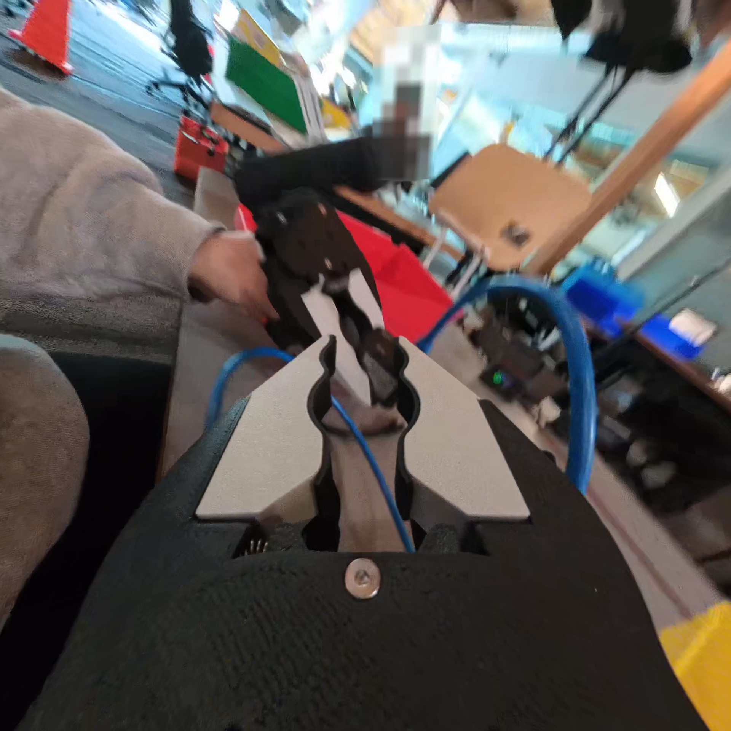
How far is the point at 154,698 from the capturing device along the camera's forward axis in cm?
3.9

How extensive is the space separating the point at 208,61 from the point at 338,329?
4471mm

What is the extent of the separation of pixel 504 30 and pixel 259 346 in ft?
20.59

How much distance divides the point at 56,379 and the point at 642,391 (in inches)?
91.20

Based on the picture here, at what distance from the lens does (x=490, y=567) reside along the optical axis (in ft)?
0.17

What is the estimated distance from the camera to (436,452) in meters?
0.08

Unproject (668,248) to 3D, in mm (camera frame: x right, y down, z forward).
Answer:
(3130, -1208, 3166)

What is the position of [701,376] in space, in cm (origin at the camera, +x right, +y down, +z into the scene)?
(138.2, 4.5, 126.2)

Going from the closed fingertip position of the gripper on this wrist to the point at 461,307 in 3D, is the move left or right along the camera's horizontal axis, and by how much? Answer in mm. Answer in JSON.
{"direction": "right", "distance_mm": 56}

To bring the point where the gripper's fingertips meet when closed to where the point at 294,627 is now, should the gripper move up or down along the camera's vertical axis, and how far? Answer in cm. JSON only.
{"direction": "down", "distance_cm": 5.2}

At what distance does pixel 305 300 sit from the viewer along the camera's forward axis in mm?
208

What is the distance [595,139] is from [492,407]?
5799 millimetres

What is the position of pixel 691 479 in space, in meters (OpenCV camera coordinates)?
(1.711, 0.598, 1.607)

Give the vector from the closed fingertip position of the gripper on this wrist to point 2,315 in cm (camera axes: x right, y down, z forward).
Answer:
(-103.2, -13.0, 72.0)

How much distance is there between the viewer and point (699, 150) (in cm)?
303.9

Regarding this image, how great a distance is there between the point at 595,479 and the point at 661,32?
2.979 ft

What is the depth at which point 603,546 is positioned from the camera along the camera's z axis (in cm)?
5.8

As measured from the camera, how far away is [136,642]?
44mm

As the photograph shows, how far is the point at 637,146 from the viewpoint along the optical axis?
2.35 meters

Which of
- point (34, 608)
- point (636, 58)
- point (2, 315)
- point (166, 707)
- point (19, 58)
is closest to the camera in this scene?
point (166, 707)

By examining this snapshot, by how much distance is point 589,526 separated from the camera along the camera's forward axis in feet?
0.20

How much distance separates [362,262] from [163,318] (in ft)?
3.96

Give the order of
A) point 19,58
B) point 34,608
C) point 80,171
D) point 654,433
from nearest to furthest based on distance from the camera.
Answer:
point 34,608 → point 80,171 → point 654,433 → point 19,58

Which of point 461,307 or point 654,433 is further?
point 654,433

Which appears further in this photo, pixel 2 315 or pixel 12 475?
pixel 2 315

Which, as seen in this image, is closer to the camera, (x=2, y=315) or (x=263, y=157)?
(x=263, y=157)

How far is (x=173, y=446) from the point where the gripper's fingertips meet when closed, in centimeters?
16.2
